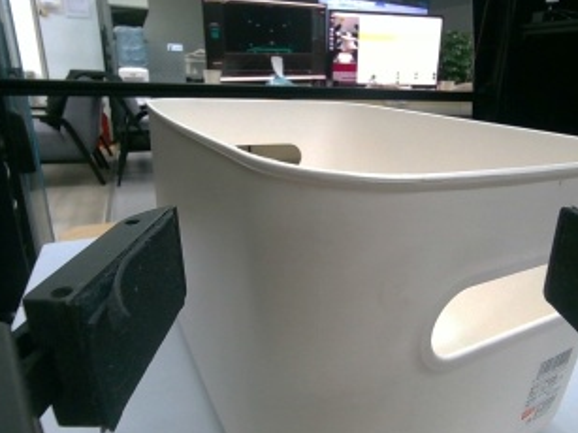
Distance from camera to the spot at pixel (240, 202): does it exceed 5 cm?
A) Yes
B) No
A
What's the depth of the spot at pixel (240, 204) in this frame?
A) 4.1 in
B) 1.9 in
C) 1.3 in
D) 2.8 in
A
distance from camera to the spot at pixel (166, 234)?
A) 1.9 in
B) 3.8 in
B
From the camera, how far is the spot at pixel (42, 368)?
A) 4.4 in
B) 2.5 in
B
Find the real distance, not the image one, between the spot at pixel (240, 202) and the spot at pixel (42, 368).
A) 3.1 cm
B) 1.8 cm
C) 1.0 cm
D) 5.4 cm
D
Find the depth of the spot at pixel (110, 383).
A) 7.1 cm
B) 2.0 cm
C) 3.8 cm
A
